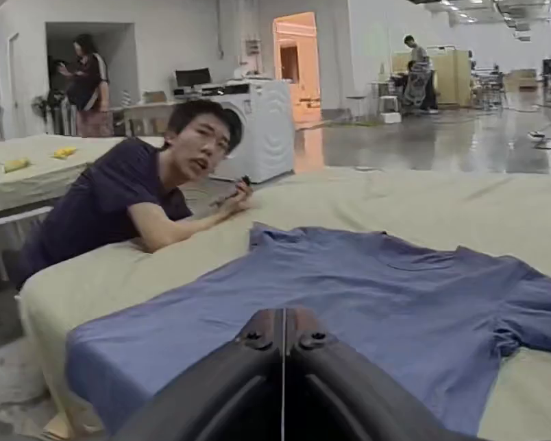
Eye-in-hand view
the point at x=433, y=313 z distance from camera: 51 centimetres
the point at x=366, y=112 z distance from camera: 717 centimetres
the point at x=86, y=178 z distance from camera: 89 centimetres
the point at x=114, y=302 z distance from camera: 61 centimetres
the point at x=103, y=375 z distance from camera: 45 centimetres
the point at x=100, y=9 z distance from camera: 596 centimetres
